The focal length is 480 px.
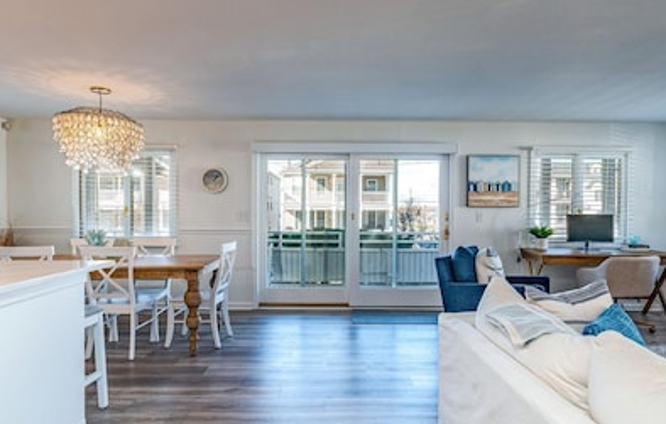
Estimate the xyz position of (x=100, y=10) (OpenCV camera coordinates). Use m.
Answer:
(-1.22, -1.05, 2.57)

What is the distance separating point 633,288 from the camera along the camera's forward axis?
446 centimetres

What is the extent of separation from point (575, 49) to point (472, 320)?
196 cm

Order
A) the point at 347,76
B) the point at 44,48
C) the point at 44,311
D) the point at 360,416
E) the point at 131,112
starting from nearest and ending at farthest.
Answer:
the point at 44,311 → the point at 360,416 → the point at 44,48 → the point at 347,76 → the point at 131,112

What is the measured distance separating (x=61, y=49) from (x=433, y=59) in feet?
8.02

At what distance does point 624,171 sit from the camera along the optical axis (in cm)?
556

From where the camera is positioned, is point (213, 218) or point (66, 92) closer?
point (66, 92)

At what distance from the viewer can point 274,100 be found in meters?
4.51

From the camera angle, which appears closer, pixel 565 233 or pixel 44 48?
pixel 44 48

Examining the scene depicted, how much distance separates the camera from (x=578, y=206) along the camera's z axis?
5.57 m

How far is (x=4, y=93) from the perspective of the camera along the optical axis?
4.33m

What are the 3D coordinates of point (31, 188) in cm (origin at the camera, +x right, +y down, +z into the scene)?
(-350, -26, 556)

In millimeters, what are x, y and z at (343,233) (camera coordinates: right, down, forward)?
(134, 276, 5696)

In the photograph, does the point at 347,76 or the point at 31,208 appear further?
the point at 31,208

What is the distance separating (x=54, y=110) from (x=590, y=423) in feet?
18.0

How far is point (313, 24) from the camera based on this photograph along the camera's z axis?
2.73m

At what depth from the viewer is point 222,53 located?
127 inches

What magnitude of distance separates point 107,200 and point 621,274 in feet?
18.1

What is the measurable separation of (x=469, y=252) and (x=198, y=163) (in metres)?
3.38

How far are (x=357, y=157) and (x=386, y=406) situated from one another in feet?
11.1

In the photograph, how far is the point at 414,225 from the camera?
18.6ft

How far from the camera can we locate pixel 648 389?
103 centimetres

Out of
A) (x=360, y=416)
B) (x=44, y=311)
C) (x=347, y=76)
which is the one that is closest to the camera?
(x=44, y=311)
